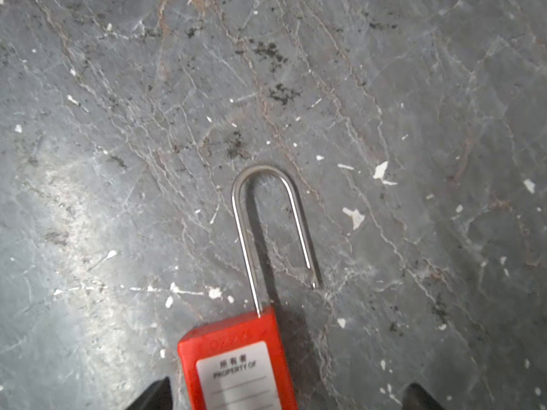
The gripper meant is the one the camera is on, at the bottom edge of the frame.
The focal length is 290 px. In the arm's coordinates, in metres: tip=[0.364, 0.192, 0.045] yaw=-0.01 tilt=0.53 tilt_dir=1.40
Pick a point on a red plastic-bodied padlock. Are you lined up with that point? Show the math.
Red plastic-bodied padlock: pixel (231, 353)
Spot straight below the gripper: (279, 369)
Offset right in the picture ~ -0.018 m
Offset up in the picture ~ 0.007 m
Picture right, in the arm's axes = (cos(yaw), sin(yaw)) = (cos(-0.01), sin(-0.01)) = (1.000, -0.010)
Picture up, in the arm's axes = (-sin(yaw), cos(yaw)) = (0.010, 1.000)
Move = offset right * picture right + offset up * picture up = -0.018 * (1.000, -0.010) + 0.007 * (0.010, 1.000) = (-0.018, 0.007) m
Goal = tip + move = (0.364, 0.192) + (-0.018, 0.007) = (0.346, 0.199) m
Distance to move = sqrt((-0.018)**2 + 0.007**2) = 0.019 m
Lined up (within 0.02 m)? 0.019 < 0.02, so yes
